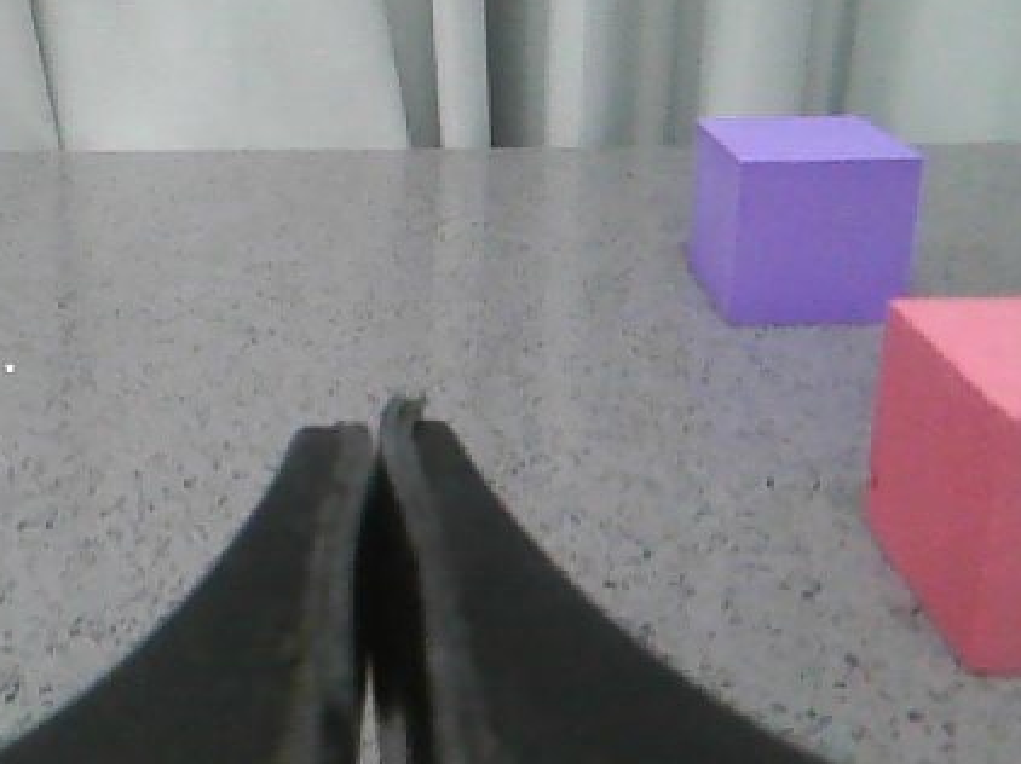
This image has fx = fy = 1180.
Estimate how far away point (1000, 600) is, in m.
0.244
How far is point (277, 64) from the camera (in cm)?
65.0
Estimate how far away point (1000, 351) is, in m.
0.258
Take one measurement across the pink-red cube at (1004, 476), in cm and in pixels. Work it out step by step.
True span ≈ 8.4 cm
Opposite edges: (1004, 298), (1004, 673)
Span in pixels = 673 - 298 = 375 px
